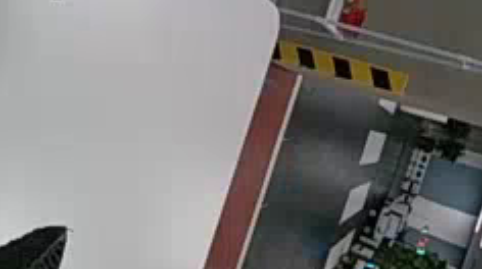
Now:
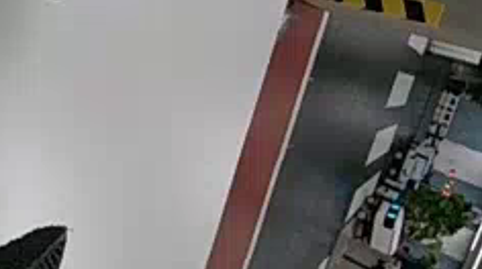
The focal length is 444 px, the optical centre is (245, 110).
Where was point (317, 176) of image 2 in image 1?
[292, 235]
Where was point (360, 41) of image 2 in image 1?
[332, 102]
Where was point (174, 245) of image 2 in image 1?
out of view
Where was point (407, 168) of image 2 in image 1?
[381, 225]
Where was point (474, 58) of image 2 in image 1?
[442, 118]
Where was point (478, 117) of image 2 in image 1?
[448, 174]
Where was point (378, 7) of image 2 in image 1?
[348, 74]
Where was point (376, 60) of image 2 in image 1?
[349, 120]
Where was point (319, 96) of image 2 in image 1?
[294, 156]
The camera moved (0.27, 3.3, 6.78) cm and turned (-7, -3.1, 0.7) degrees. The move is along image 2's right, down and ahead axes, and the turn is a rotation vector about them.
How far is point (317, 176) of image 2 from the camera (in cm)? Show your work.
Match in image 1: (292, 235)
Lens distortion: small
Without the rotation = (292, 235) rotated by (7, 3.1, -0.7) degrees = (316, 178)
Disparity in y = 178 − 176 = 2 px, too small to triangulate
Depth by eye ≈ 427.9 cm
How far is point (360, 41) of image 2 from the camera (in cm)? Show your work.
Match in image 1: (332, 102)
Lens distortion: small
Without the rotation = (332, 102) rotated by (7, 3.1, -0.7) degrees = (358, 46)
Disparity in y = 46 − 41 = 5 px, too small to triangulate
Depth by eye ≈ 399.4 cm
